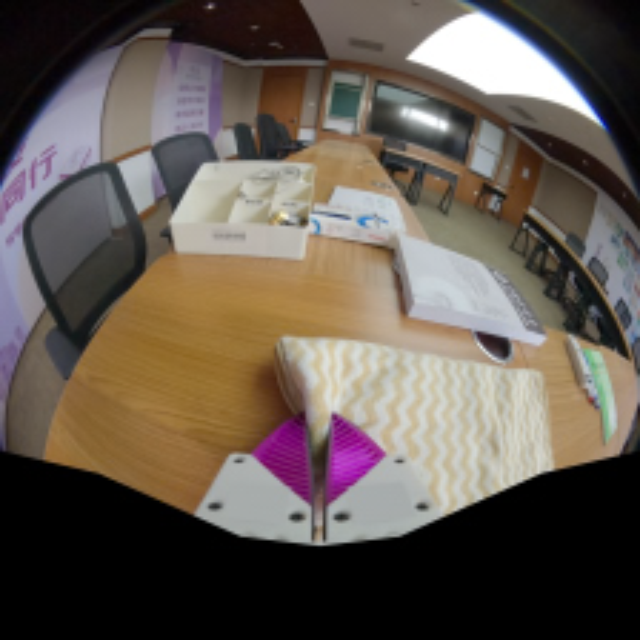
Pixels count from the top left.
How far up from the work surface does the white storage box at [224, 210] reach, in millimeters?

It stands 108 mm high.

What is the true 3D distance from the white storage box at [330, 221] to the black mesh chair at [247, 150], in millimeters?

I'd say 1433 mm.

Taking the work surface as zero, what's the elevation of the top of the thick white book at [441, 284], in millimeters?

It reaches 32 mm.

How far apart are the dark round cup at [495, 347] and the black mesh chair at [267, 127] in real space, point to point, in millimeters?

I get 2486 mm.

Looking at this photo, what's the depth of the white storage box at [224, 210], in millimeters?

It's roughly 389 mm from the lens.

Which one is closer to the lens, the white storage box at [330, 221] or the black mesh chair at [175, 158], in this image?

It looks like the white storage box is nearer.

